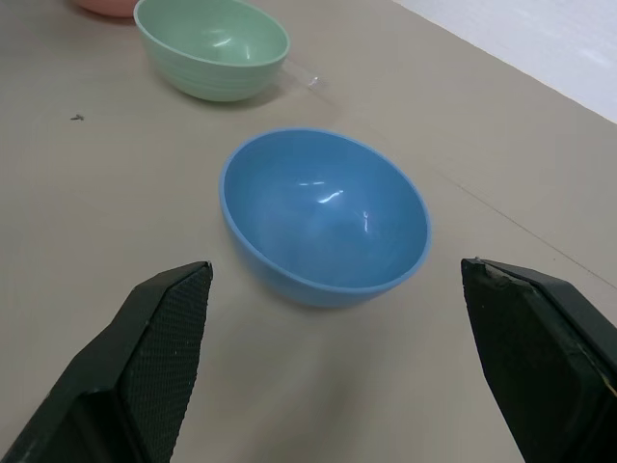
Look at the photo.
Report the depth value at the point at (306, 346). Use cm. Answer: 21.9 cm
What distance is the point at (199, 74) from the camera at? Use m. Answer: 0.294 m
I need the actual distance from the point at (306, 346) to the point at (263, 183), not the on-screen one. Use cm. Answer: 10.9 cm
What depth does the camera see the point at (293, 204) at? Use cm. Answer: 27.2 cm
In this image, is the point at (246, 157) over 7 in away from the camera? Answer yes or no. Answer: yes
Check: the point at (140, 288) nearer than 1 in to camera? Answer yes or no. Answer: no
